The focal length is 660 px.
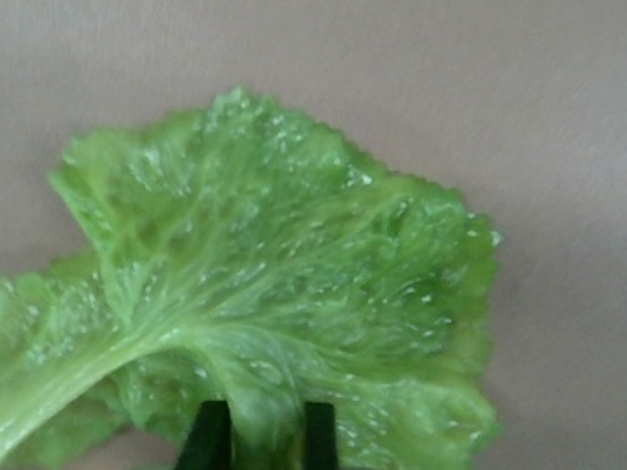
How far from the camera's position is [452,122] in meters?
0.173

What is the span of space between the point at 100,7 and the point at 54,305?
76 millimetres

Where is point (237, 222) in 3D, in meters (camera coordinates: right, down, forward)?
(-0.018, -0.003, 0.154)

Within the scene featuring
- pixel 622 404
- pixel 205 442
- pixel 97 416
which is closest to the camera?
pixel 205 442

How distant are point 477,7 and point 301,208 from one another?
7.1cm

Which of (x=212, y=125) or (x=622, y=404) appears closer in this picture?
(x=212, y=125)

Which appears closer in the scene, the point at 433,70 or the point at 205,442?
the point at 205,442

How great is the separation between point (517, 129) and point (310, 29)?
6.1 centimetres

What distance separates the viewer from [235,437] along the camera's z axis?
14.8 cm

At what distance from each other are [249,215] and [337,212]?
2.1cm

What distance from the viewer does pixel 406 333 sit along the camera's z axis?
0.160m

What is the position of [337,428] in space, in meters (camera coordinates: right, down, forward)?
(0.006, 0.047, 0.159)

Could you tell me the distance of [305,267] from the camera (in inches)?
6.05

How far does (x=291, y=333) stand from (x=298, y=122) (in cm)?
5.1

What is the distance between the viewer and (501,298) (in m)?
0.180

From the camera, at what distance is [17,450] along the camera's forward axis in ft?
0.552

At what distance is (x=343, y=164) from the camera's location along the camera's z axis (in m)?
0.159

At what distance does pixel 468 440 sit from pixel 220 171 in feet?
0.293

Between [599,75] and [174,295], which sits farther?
[599,75]

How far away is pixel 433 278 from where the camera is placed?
163 mm

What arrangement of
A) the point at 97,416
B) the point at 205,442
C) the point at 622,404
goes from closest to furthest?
the point at 205,442 < the point at 97,416 < the point at 622,404

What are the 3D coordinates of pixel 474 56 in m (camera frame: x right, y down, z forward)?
(0.042, -0.047, 0.170)

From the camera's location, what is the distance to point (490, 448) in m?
0.187
